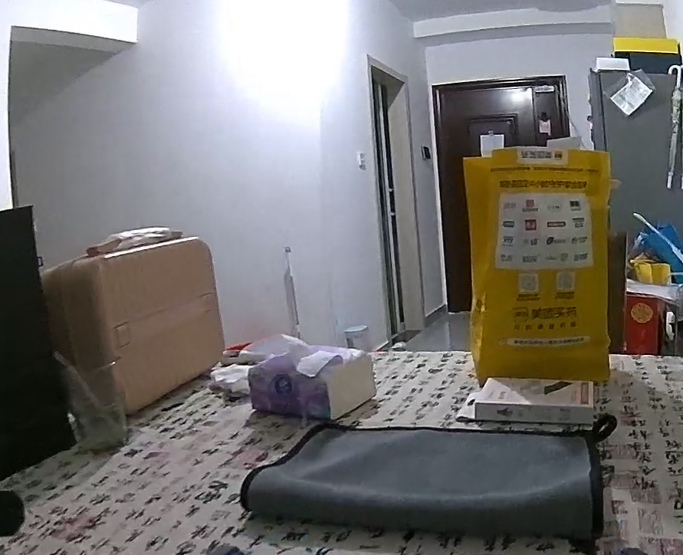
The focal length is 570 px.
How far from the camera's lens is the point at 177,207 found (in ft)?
11.509

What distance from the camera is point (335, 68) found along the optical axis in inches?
130.32

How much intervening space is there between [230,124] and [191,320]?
2.638 m

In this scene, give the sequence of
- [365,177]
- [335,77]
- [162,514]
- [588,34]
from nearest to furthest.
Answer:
[162,514] < [335,77] < [365,177] < [588,34]

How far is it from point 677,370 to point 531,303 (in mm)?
257

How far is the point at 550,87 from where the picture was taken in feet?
14.740

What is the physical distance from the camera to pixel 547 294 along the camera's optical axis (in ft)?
2.151

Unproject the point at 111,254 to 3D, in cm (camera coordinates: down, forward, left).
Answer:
(-4.6, 75.0, 31.9)

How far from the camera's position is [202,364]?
3.027 ft

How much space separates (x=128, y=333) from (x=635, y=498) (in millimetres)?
656

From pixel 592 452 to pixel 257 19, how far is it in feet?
10.972

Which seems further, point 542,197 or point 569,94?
point 569,94

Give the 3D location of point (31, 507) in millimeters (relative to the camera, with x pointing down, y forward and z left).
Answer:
(217, 510, 342)

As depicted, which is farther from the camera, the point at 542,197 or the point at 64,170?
the point at 64,170

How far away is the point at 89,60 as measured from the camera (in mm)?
3708

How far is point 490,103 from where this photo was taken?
15.514ft

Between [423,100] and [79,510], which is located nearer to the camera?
[79,510]

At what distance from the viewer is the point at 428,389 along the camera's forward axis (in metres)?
0.733

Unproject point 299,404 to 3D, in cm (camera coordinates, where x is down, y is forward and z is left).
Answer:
(14.9, 66.9, 5.2)

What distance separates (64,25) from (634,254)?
3529 mm

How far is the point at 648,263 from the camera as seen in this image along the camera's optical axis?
2.522 m

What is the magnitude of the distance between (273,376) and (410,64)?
4.382 m

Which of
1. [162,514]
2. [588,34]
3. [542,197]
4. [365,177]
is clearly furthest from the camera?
[588,34]
